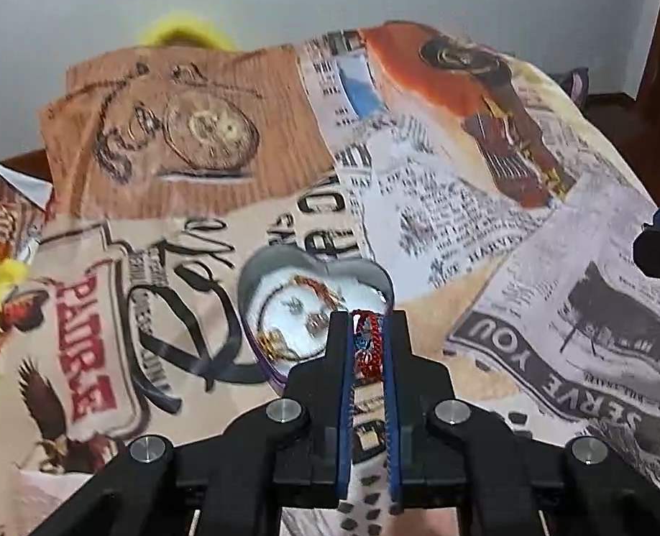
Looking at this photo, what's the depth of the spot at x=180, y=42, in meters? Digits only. 1.181
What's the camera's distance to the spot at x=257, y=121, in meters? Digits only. 0.577
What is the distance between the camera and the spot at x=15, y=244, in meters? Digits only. 0.681
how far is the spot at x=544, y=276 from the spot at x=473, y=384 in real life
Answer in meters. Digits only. 0.108
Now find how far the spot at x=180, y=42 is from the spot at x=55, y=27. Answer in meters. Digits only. 0.426
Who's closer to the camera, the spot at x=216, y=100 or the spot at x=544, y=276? spot at x=544, y=276
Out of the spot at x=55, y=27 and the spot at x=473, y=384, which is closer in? spot at x=473, y=384
